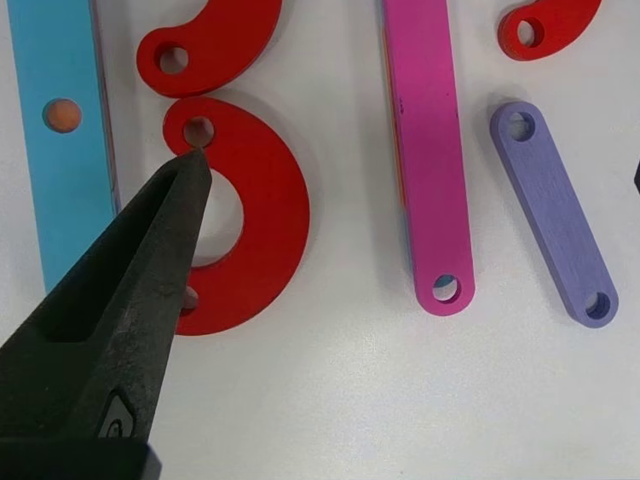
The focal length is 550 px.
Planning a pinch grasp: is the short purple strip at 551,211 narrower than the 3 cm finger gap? yes
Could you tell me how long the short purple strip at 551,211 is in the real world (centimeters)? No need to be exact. about 9 cm
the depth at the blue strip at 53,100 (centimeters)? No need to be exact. about 15 cm
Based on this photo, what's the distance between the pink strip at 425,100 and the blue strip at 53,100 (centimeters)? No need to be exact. about 11 cm
